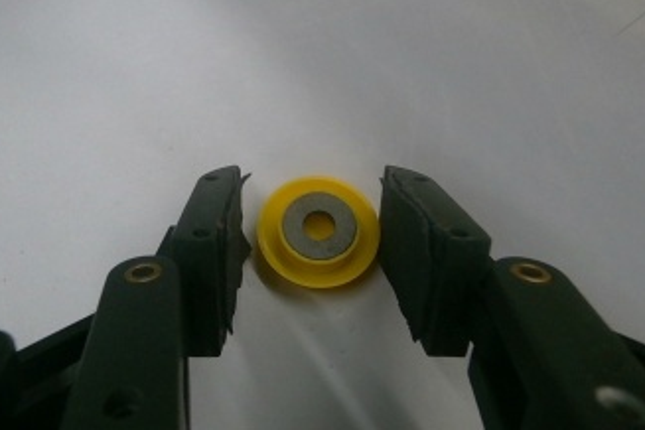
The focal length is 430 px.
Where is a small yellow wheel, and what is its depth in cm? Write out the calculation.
Pixel: (316, 221)
Opposite edges: (261, 217), (374, 246)
Span in the image = √((374 − 261)² + (246 − 217)²) = 117 px
Physical span ≈ 2.7 cm
Distance from the camera = focal length × physical span / span in the image = 430 × 2.7 / 117 = 9.9 cm
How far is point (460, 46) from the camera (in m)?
0.143
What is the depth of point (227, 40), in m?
0.143
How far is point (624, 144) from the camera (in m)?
0.123
